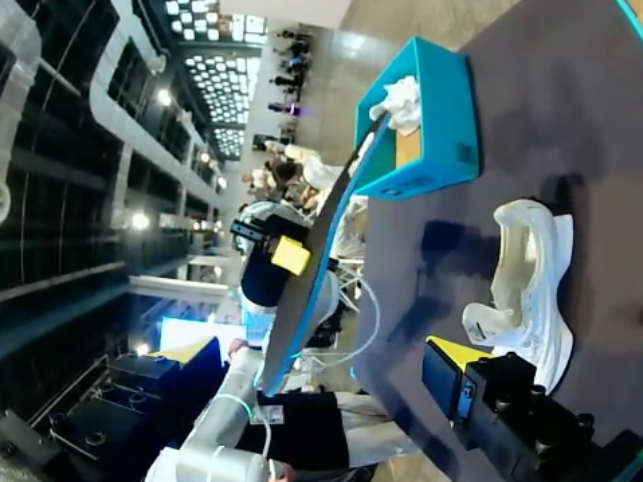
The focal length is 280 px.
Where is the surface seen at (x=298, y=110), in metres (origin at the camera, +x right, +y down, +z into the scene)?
(-0.646, -3.659, 7.340)

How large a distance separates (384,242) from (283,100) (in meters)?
7.420

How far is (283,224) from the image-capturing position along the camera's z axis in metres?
0.339

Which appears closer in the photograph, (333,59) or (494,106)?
(494,106)

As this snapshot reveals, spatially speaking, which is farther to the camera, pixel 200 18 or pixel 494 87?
pixel 200 18

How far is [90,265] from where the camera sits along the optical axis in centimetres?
445.3

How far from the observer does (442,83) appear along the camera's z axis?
465mm

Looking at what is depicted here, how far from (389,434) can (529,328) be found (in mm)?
944

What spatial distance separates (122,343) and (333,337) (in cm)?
540.4

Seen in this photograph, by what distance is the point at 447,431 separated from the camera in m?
0.460

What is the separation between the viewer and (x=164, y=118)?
6351 mm

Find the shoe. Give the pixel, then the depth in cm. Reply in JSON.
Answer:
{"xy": [533, 292], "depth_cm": 25.1}

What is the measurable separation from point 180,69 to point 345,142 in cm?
594.7

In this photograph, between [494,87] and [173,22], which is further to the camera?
[173,22]

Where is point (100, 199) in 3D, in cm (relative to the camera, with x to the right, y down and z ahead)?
(-470.6, -87.2, 460.1)

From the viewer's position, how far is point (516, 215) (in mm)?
290

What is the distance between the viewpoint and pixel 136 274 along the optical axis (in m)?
6.021

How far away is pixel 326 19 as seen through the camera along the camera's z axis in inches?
187.69
